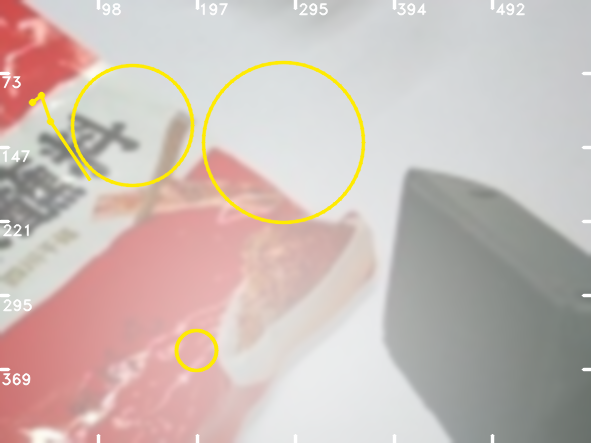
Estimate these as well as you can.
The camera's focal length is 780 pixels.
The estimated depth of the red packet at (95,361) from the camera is 17.3 centimeters.
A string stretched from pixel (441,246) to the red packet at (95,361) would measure 9.9 centimeters.
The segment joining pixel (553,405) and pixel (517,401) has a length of 0.4 centimeters.
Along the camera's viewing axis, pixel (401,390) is 21.3 centimeters out.
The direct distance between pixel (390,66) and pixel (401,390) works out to 13.4 centimeters.
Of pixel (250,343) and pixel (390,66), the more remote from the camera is pixel (390,66).
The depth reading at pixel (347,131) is 27.2 centimeters.
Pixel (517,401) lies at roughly 8.8 centimeters from the camera.
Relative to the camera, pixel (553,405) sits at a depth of 8.5 centimeters.
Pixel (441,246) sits 10.2 centimeters from the camera.
